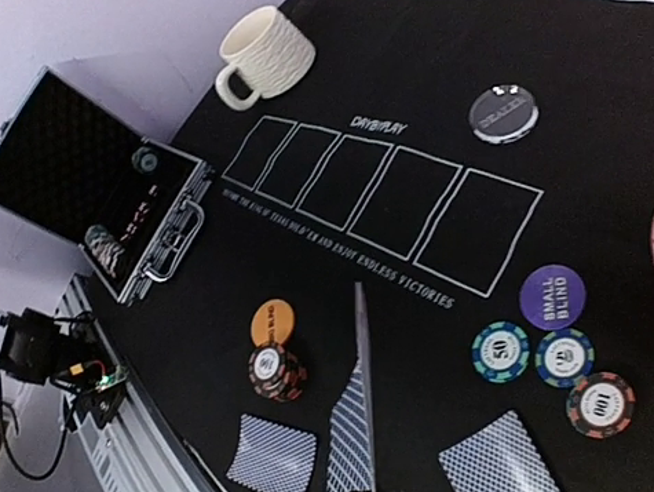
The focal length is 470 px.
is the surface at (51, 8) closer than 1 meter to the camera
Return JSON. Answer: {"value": true}
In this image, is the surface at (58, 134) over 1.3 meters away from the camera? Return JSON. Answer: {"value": false}
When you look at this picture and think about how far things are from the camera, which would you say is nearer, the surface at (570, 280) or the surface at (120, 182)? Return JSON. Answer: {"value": "surface at (570, 280)"}
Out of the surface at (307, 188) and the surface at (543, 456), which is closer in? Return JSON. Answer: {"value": "surface at (543, 456)"}
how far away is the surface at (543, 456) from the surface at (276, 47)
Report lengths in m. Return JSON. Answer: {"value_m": 0.511}
